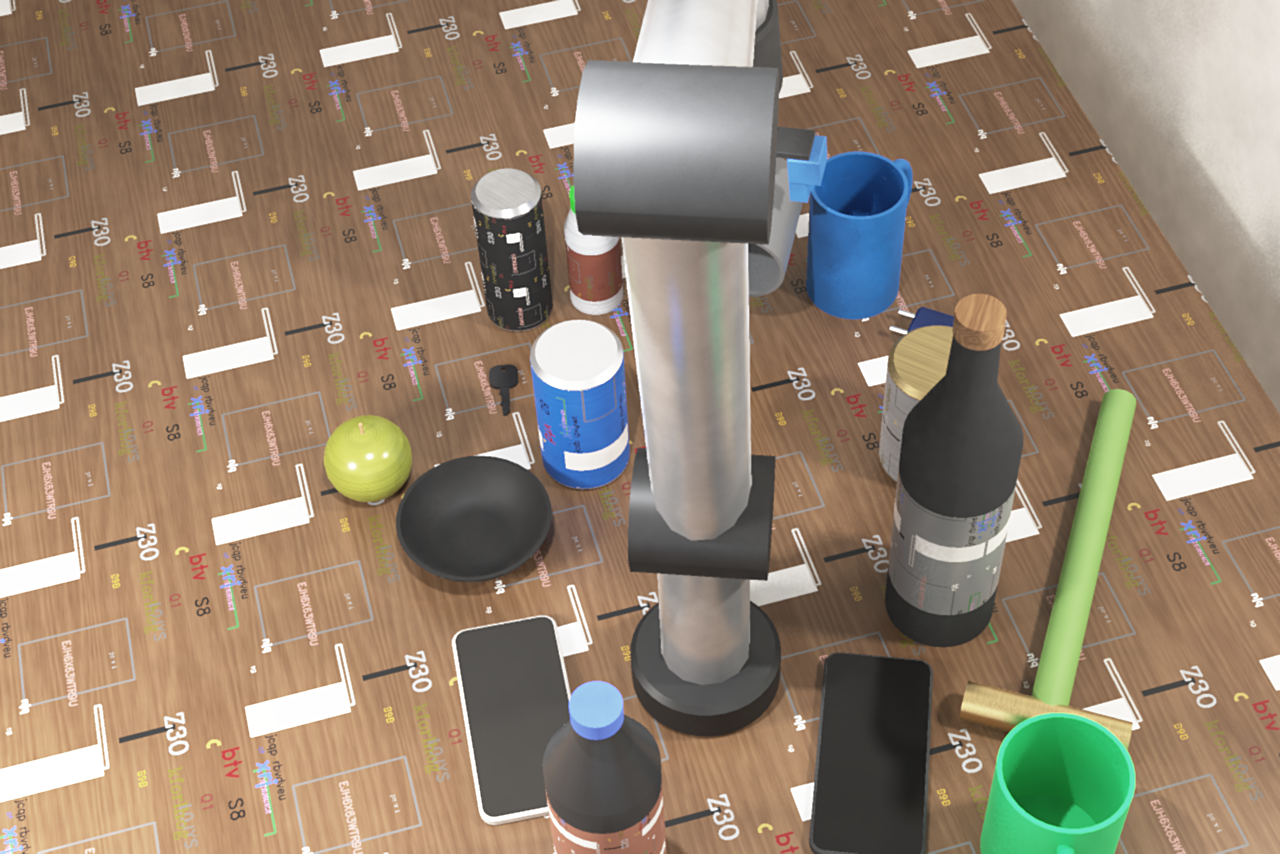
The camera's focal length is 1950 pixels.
In camera coordinates, pixel (x=704, y=457) has a depth of 4 ft.
Relative to the camera, the bottle seen at (x=592, y=268) sits at a depth of 5 ft.
The scene depth at the can seen at (x=581, y=403) is 5 ft.
Pixel (x=852, y=446) is at a depth of 5 ft.
Pixel (x=823, y=307) has a depth from the camera of 5 ft.
For pixel (x=972, y=301) versus pixel (x=811, y=537), the deeper object is pixel (x=811, y=537).
The camera sees pixel (x=1273, y=94) at a depth of 5 ft.
